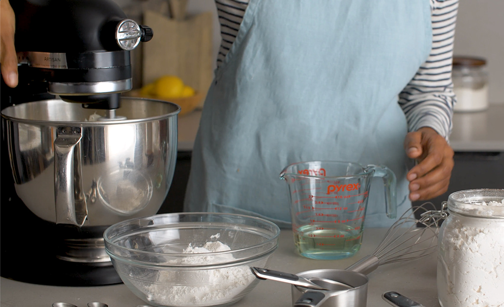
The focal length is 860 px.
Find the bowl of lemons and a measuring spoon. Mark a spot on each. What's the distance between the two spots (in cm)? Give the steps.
Bowl of lemons: at (169, 93), depth ~ 190.0 cm
Measuring spoon: at (298, 280), depth ~ 90.8 cm
Offset across the image ~ 35.1 cm
Depth offset = 190.0 - 90.8 = 99.2 cm
Distance = sqrt(offset across the image**2 + depth offset**2) = sqrt(35.1**2 + 99.2**2) = 105.2 cm
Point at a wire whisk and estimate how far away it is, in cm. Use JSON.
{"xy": [403, 239], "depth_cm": 111.2}
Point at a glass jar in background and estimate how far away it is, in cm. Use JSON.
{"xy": [470, 84], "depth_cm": 189.1}
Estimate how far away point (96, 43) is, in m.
0.99
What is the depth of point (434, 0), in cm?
120.5
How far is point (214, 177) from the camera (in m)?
1.24
